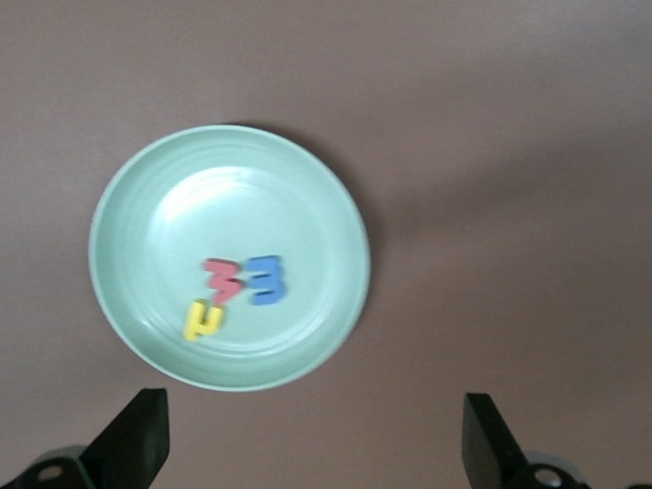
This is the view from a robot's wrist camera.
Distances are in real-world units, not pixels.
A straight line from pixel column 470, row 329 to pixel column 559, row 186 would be 13 cm long.
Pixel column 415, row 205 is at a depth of 38 cm.
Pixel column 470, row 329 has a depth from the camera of 40 cm.
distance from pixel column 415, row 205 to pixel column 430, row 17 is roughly 14 cm
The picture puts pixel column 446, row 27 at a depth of 35 cm.
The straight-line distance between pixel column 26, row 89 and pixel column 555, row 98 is 38 cm.
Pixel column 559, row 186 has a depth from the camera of 37 cm.
